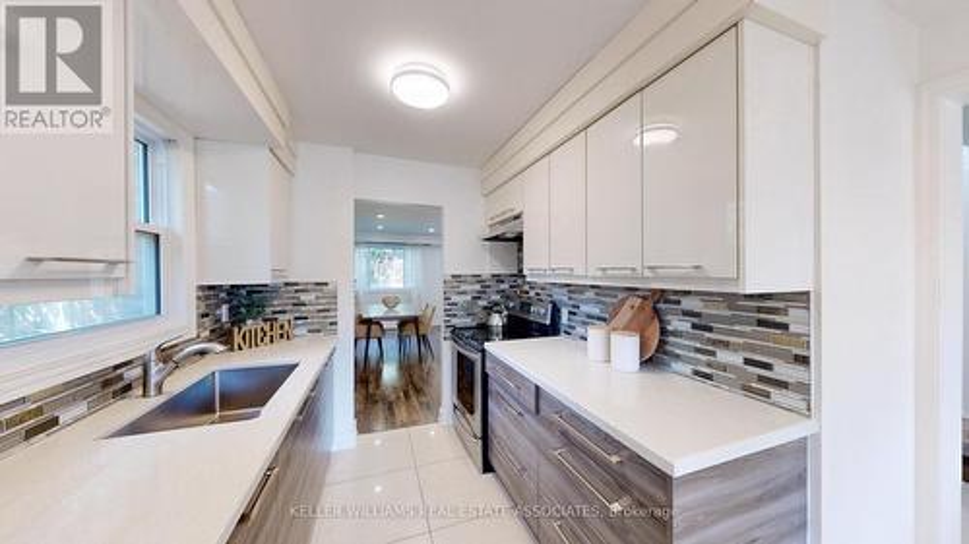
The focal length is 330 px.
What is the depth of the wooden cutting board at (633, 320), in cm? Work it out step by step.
Endpoints: (641, 293), (641, 362)
True size ≈ 34.8 cm
Apparent size = 362 − 293 = 69 px
Distance = focal length × true size / apparent size = 330 × 34.8 / 69 = 166.4 cm
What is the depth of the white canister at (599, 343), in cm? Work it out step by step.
Endpoints: (598, 325), (597, 362)
True size ≈ 19.2 cm
Apparent size = √((598 − 597)² + (362 − 325)²) = 37 px
Distance = focal length × true size / apparent size = 330 × 19.2 / 37 = 171.2 cm
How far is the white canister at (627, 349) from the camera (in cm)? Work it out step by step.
Endpoints: (625, 331), (625, 372)
True size ≈ 19.2 cm
Apparent size = 372 − 331 = 41 px
Distance = focal length × true size / apparent size = 330 × 19.2 / 41 = 154.5 cm
